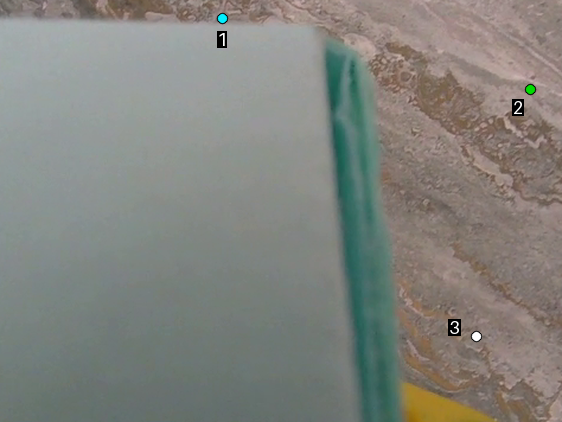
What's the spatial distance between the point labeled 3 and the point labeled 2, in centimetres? 12.7 cm
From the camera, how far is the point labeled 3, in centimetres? 20.1 cm
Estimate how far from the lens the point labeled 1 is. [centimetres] 21.7 cm
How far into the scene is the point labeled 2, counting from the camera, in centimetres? 23.0 cm
